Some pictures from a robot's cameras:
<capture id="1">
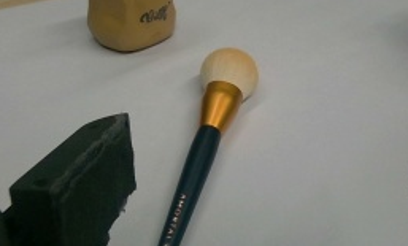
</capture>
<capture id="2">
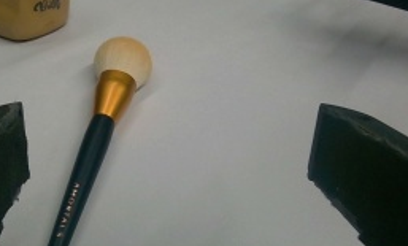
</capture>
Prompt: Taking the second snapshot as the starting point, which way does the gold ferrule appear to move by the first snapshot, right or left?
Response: Right

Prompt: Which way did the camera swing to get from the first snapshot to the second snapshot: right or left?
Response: Right

